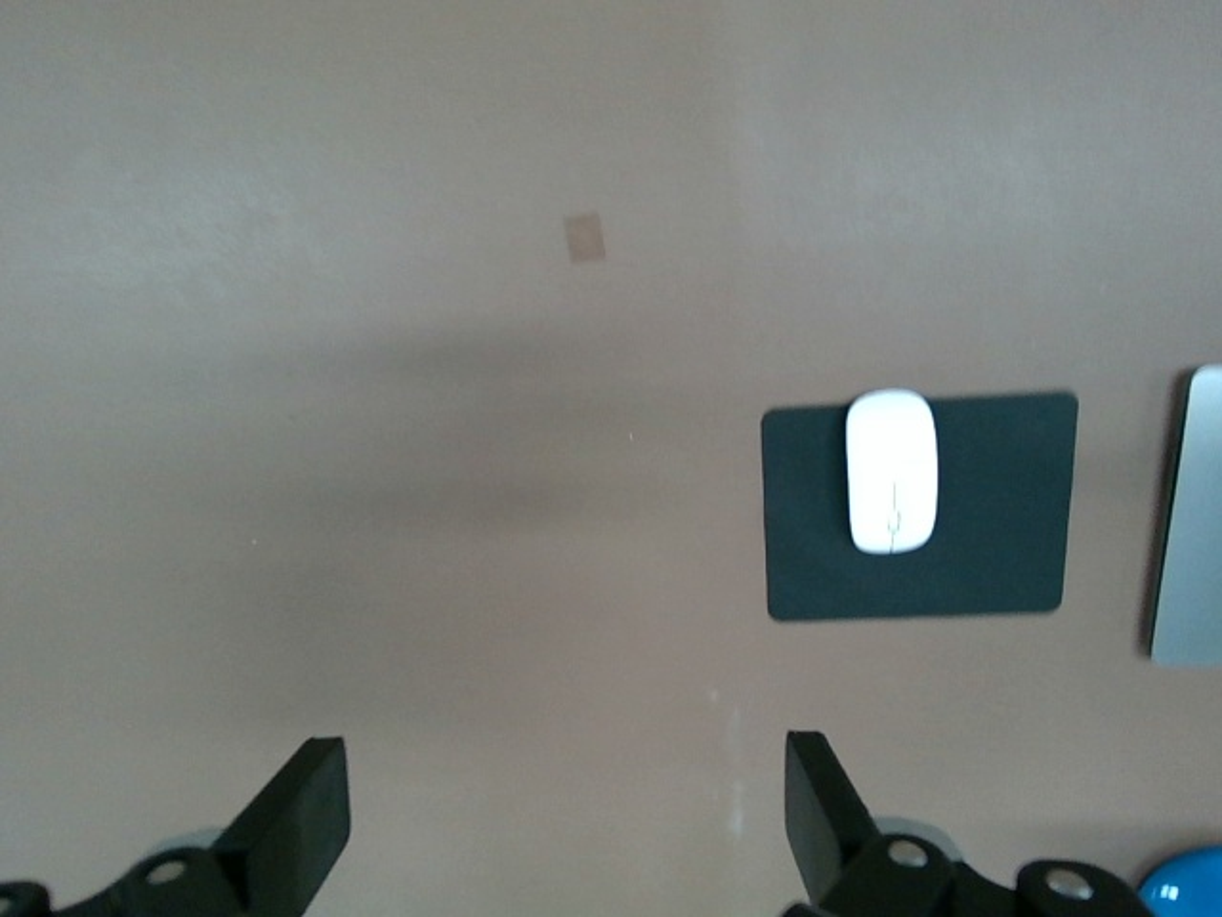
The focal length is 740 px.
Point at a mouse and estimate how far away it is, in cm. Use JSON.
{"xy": [888, 425], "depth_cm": 48.5}
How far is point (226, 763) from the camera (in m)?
0.639
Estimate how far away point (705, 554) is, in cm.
54.1
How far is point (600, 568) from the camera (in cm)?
55.2
